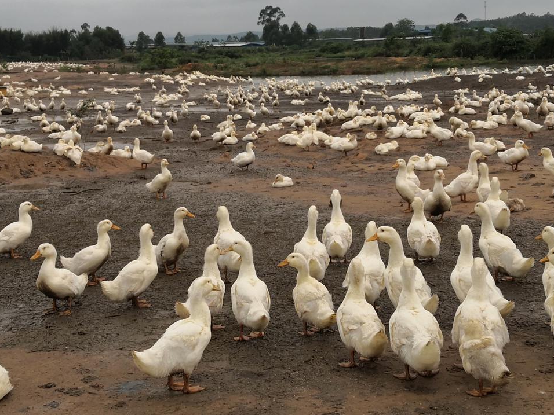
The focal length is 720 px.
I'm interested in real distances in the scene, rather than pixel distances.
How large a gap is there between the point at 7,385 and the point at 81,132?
79.4ft

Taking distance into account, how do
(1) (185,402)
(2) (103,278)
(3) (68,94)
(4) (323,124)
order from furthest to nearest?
(3) (68,94)
(4) (323,124)
(2) (103,278)
(1) (185,402)

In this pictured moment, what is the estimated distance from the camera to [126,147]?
22152mm

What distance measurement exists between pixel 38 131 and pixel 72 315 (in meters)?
21.8

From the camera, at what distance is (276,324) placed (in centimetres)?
862

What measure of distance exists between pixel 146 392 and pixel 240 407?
100 cm

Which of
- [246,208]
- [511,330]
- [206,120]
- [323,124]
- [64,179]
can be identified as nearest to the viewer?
[511,330]

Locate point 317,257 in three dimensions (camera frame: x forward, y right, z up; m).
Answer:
(9.67, 0.54, -0.65)

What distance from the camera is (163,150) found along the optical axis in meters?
24.2

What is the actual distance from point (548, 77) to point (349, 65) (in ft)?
99.3

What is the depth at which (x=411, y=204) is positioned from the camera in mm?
13418

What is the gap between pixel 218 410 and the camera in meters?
6.59

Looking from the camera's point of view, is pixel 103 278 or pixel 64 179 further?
pixel 64 179

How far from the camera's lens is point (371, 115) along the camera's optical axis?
92.5 ft

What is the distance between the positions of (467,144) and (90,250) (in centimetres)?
1508

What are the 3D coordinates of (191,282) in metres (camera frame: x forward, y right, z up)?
(10.08, -1.20, -1.04)

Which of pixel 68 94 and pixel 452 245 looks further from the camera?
pixel 68 94

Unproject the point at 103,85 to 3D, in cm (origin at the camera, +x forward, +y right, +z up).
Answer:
(5644, -1390, 980)

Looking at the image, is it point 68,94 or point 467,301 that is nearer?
point 467,301

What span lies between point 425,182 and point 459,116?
13.7 meters

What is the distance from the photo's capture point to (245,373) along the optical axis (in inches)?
288

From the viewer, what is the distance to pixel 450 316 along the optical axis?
8.74 meters

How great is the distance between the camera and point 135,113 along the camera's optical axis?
35795 mm
